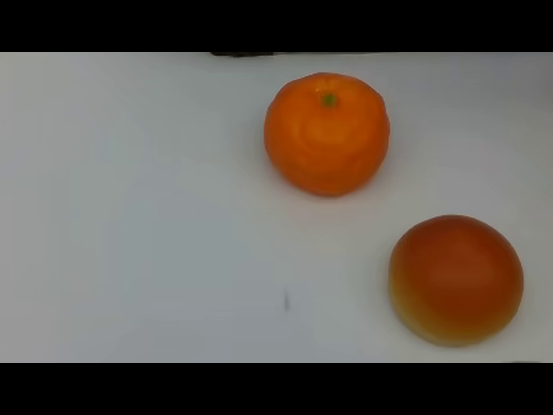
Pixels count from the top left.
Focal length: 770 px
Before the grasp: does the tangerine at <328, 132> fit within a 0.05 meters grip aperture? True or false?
false

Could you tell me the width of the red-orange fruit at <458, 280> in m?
about 0.061 meters

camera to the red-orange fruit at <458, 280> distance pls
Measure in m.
about 0.355 meters

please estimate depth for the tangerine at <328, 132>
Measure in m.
about 0.411 meters

